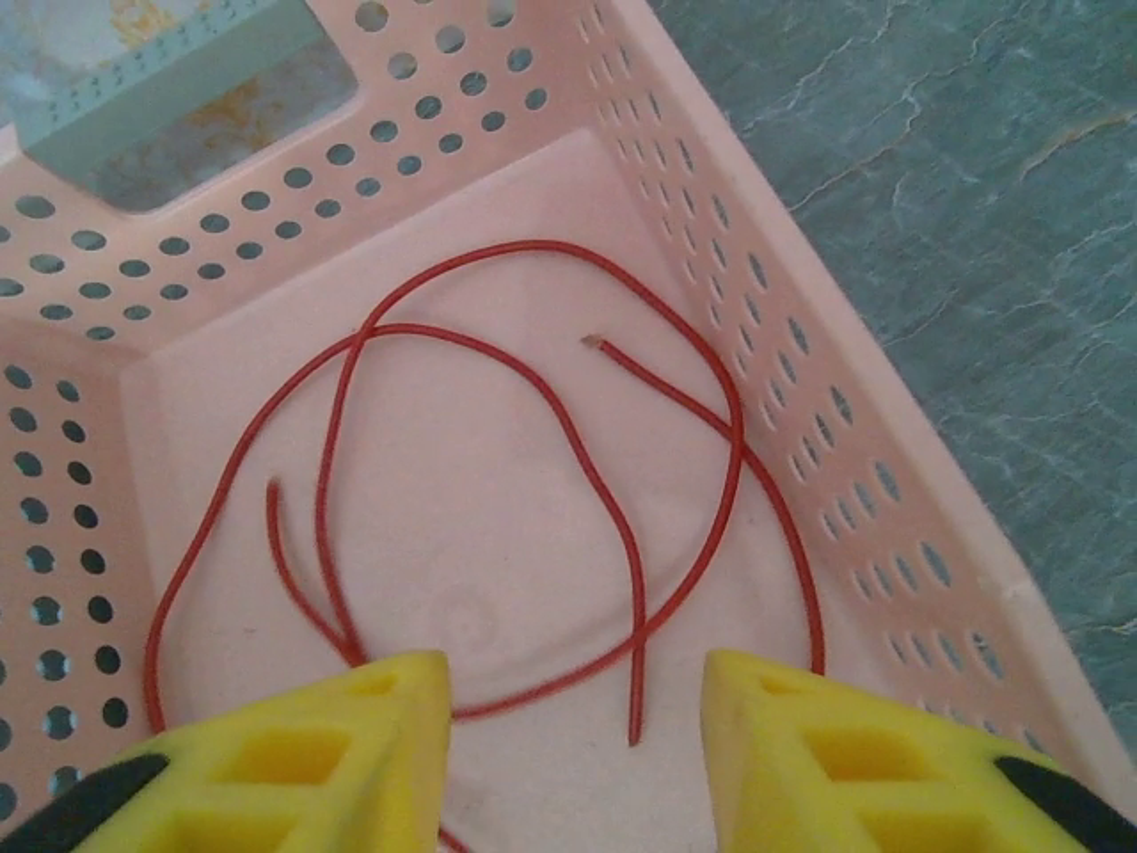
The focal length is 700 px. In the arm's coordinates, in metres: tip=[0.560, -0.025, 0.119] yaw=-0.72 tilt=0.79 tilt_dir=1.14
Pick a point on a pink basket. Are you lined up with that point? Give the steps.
Pink basket: at (480, 546)
Going straight down, the gripper lands at: (677, 656)
Offset right in the picture ≈ -0.055 m
Offset up in the picture ≈ 0.030 m
Picture right, in the arm's axes = (cos(yaw), sin(yaw)) = (cos(-0.72), sin(-0.72)) = (0.752, -0.659)
Picture up, in the arm's axes = (-sin(yaw), cos(yaw)) = (0.659, 0.752)
Move = offset right × picture right + offset up × picture up = -0.055 × (0.752, -0.659) + 0.030 × (0.659, 0.752) = (-0.022, 0.059) m
Target = tip + move = (0.560, -0.025) + (-0.022, 0.059) = (0.538, 0.034) m
Distance to move = √((-0.022)² + 0.059²) = 0.063 m
Lined up (within 0.02 m)? 0.063 ≥ 0.02, so no
